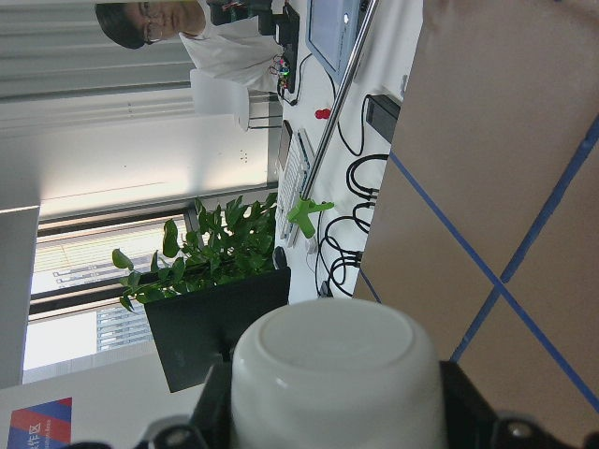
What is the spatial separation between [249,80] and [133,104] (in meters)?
2.119

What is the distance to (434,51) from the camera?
466 millimetres

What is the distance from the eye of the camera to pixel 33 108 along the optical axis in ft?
10.154

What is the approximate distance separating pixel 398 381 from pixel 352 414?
15 millimetres

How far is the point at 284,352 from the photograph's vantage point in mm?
121

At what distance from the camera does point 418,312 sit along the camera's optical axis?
59.6cm

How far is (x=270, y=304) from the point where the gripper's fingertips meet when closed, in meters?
0.883

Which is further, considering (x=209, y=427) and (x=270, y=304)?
(x=270, y=304)

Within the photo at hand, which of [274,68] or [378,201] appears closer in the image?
[378,201]

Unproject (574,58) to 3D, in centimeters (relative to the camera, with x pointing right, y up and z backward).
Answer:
(20.1, 12.3, -31.9)

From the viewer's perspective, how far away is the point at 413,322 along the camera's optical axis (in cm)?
13.3

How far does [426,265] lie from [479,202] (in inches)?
5.42

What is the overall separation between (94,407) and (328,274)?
6.260 ft

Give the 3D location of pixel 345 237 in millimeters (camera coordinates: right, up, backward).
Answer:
(99, -28, -968)

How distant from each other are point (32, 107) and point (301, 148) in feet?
9.297

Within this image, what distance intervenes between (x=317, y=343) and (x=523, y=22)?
35.3cm

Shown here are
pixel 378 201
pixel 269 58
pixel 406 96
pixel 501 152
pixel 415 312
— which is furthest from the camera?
pixel 269 58

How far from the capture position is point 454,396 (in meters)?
0.130

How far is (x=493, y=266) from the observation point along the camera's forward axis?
441 millimetres

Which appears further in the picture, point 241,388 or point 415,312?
point 415,312

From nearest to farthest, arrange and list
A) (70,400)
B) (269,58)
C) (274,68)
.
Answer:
(274,68) → (269,58) → (70,400)

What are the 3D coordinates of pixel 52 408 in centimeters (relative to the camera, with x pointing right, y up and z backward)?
(-133.7, -99.0, -233.0)

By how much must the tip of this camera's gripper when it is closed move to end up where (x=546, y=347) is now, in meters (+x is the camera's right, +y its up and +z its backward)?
(0.210, -0.054, -0.233)

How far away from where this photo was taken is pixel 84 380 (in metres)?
2.470

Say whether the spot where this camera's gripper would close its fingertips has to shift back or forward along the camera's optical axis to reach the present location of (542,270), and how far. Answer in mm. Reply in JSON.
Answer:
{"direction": "forward", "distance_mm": 222}

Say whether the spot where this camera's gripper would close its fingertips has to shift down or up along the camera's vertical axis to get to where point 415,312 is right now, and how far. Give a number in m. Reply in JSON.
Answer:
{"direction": "down", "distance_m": 0.065}

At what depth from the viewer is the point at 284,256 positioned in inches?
60.73
